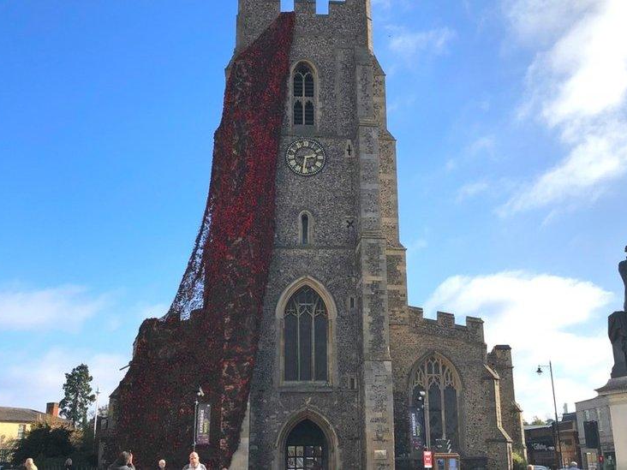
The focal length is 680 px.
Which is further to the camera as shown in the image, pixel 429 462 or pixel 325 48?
pixel 325 48

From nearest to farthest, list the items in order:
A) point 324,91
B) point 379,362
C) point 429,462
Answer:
point 429,462 < point 379,362 < point 324,91

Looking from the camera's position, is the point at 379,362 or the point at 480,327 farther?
the point at 480,327

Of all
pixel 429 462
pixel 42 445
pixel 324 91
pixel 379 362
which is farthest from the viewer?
pixel 42 445

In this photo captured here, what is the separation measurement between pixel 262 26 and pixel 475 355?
52.9ft

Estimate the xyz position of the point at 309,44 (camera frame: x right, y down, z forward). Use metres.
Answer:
(-0.16, -7.97, 28.62)

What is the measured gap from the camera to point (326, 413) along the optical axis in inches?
949

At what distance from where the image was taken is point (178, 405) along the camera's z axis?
2330 cm

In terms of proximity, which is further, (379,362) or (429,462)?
(379,362)

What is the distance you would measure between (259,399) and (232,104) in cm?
1155

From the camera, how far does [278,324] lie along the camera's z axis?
24.9m

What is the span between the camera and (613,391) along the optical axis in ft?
34.7

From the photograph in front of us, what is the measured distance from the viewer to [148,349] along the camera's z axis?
2474 centimetres

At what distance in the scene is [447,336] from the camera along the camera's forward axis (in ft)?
91.5

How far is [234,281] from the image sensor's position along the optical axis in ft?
80.2

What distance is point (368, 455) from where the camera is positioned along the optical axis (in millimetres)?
22635

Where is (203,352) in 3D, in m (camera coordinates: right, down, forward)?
(-3.78, 4.03, 23.71)

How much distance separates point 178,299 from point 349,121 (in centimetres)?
977

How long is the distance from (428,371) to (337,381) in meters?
4.81

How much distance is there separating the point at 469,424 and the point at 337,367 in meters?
6.29

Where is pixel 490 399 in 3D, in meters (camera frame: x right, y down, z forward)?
(7.02, 6.53, 26.94)

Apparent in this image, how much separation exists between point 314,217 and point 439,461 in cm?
992

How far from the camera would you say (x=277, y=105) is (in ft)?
89.6
